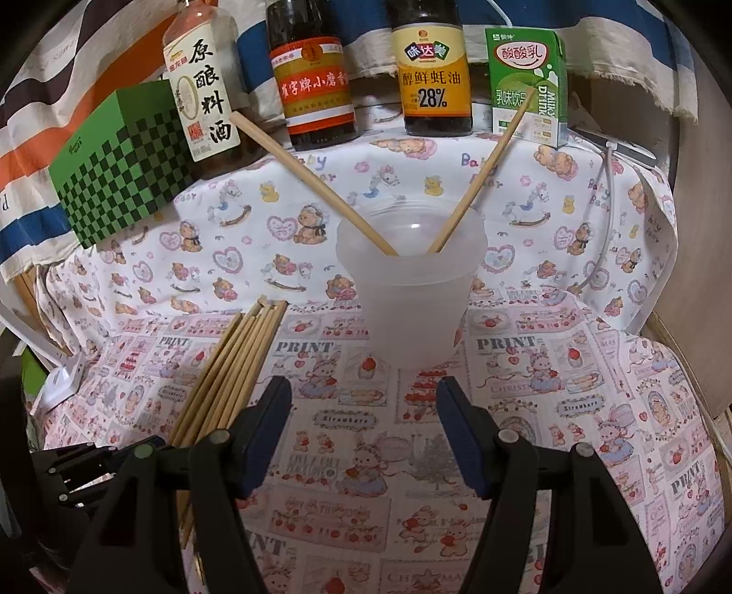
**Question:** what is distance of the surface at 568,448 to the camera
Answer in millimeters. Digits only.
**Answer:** 131

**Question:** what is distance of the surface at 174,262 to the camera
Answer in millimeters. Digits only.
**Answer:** 257

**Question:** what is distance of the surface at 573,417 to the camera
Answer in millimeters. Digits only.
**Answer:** 146

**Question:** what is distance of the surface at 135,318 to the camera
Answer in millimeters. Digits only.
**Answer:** 322

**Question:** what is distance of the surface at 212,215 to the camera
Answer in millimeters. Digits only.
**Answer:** 221

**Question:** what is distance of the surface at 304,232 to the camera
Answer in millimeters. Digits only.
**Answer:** 234

